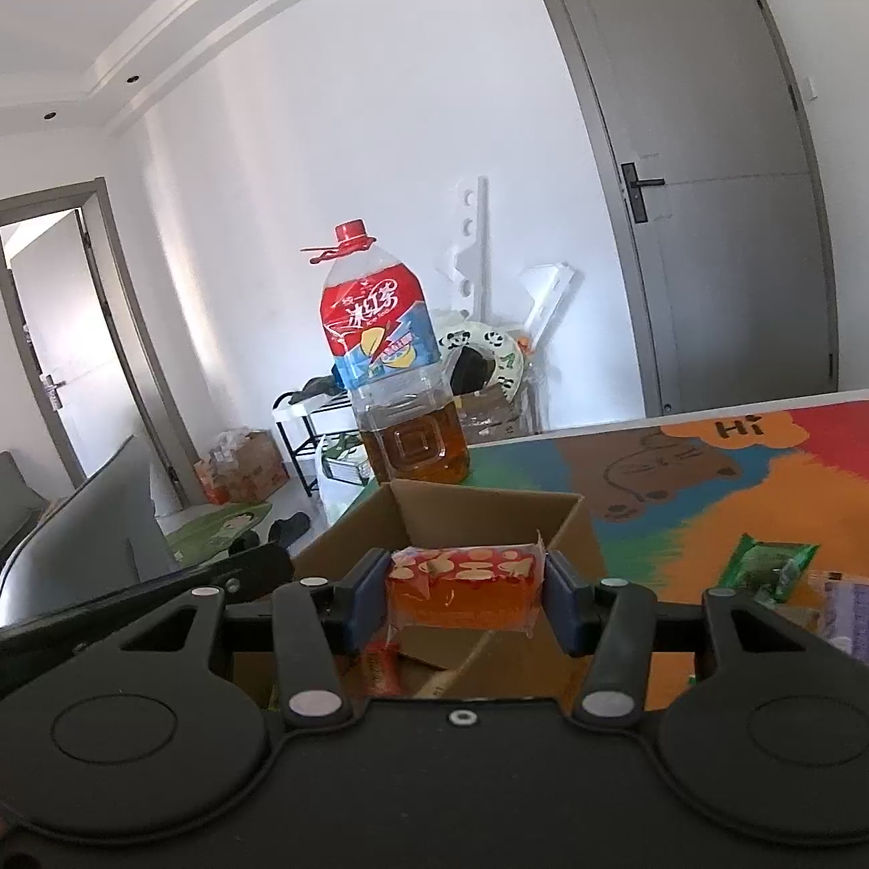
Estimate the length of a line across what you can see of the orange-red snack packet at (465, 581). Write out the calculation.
Physical size ≈ 2.2 cm
Edges: (465, 547), (467, 629)
Apparent size = sqrt((467 - 465)^2 + (629 - 547)^2) = 82 px
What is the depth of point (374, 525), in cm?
34.1
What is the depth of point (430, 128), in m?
1.652
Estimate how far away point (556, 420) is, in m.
2.068
